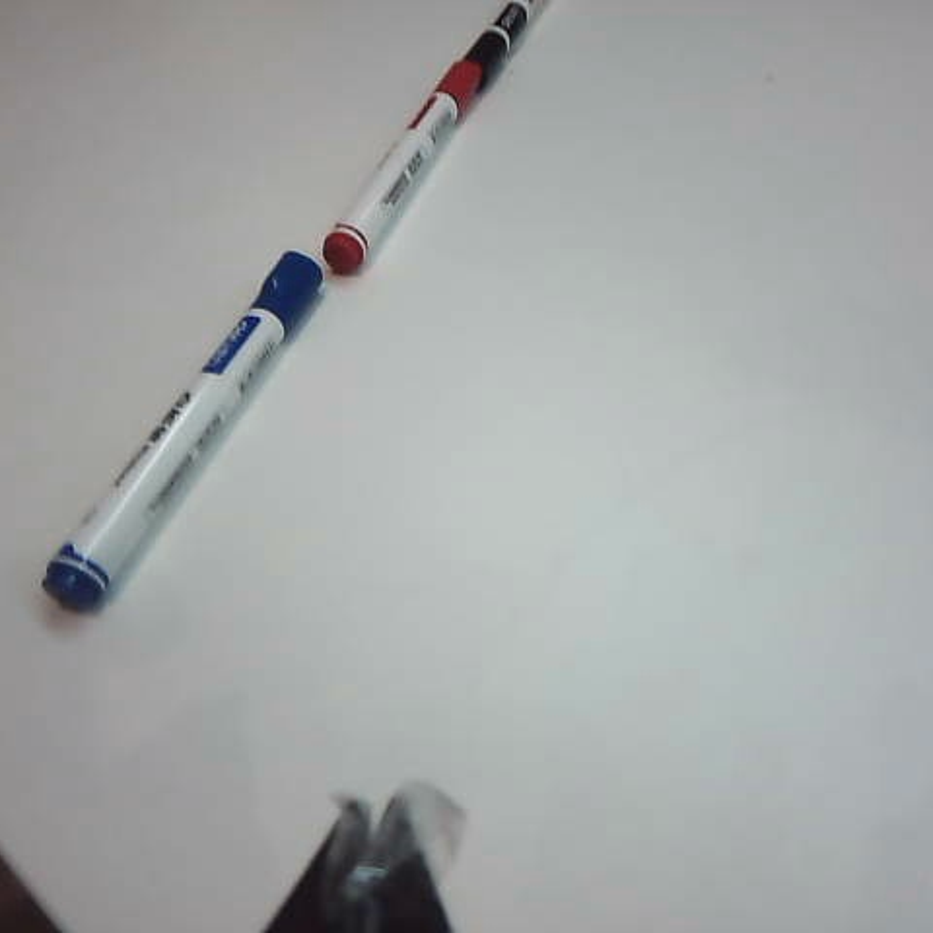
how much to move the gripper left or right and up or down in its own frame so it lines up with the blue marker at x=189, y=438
left: 0.075 metres / down: 0.048 metres

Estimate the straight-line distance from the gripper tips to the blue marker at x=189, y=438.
0.185 metres

